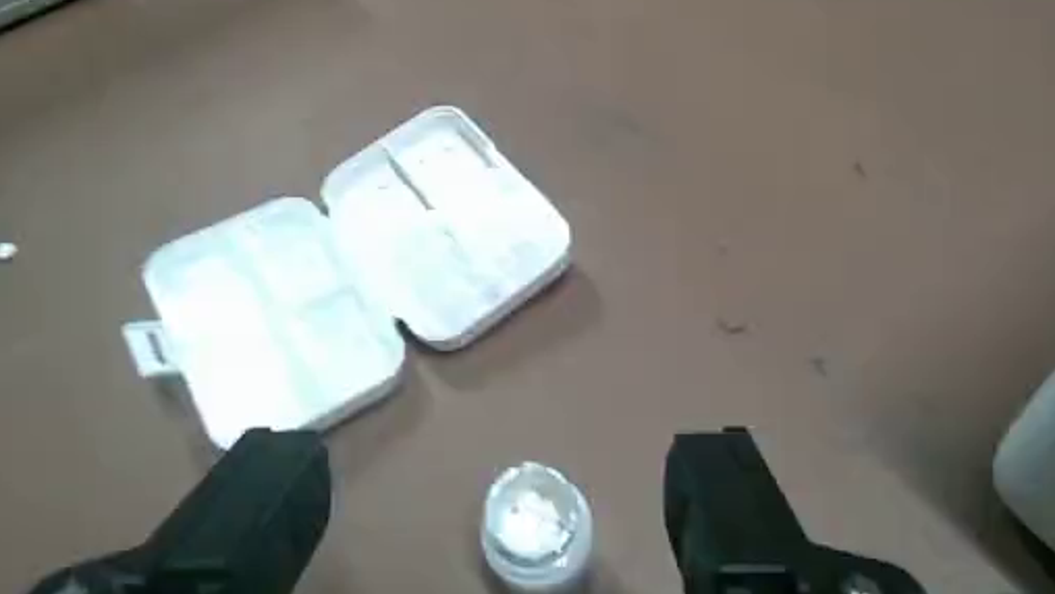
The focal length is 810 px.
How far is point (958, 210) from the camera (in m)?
0.341
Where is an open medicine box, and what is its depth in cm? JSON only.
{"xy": [358, 281], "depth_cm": 32.8}
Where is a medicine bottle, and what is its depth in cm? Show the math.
Position in the image: (536, 528)
Edges: (480, 533), (592, 533)
Size in the image = 592 - 480 = 112 px
Actual size ≈ 3.2 cm
Distance = focal length · actual size / size in the image = 810 · 3.2 / 112 = 23.1 cm
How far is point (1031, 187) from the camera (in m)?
0.346
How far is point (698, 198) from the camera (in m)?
0.358
